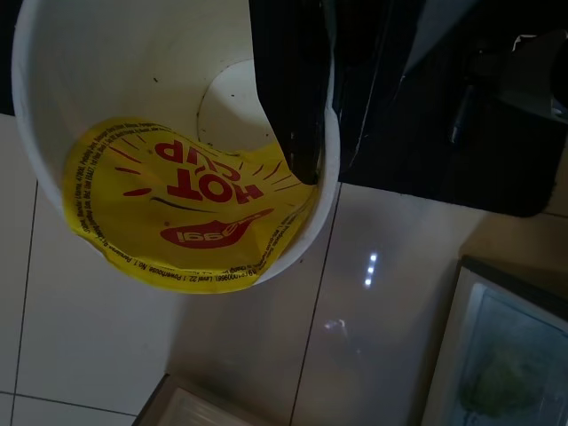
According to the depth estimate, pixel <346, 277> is 71.2 cm from the camera.
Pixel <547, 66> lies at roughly 41.1 cm from the camera.
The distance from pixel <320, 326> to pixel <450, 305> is 26.7 cm.
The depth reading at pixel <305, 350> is 74.0 cm.
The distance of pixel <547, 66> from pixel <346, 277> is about 46.2 cm.
